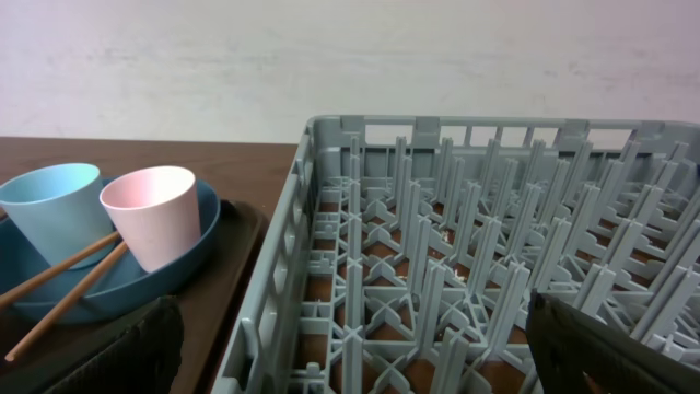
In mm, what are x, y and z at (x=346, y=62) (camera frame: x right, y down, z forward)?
(-1, -202, 542)

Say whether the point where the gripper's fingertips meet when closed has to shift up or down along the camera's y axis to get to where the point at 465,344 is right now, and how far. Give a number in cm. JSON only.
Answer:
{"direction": "down", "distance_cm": 6.0}

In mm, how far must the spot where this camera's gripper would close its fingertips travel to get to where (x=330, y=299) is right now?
228

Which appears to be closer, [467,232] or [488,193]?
[467,232]

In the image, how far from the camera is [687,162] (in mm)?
418

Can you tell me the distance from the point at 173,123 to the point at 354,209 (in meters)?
0.406

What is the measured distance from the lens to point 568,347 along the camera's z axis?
78 mm

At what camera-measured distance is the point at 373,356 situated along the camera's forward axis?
25.4 cm

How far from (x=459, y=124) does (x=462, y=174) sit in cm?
7.2

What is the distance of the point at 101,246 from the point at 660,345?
46.5cm

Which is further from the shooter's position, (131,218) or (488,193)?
(488,193)

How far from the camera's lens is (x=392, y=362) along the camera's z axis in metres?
0.259

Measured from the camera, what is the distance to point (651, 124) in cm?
41.0

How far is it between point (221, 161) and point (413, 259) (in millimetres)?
370

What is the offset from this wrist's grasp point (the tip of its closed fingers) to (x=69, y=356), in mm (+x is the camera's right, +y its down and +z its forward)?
(-50, -6, -32)

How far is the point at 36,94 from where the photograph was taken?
59.6cm

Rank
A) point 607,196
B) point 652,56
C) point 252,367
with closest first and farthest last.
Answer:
point 252,367 < point 607,196 < point 652,56

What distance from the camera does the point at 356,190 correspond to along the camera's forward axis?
39.8 cm

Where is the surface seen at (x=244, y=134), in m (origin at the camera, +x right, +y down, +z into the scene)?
(-0.176, -0.105, 0.610)

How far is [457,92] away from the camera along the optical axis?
554mm

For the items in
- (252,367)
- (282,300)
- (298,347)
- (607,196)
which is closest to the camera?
(252,367)

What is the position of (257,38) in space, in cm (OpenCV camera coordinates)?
(-13.4, -23.6, 53.2)

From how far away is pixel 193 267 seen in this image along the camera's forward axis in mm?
307

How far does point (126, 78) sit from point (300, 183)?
17.36 inches

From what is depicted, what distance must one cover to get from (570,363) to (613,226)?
0.417 metres

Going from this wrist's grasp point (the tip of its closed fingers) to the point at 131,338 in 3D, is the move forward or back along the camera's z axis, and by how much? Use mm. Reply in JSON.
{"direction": "back", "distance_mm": 20}

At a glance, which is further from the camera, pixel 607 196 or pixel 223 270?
pixel 607 196
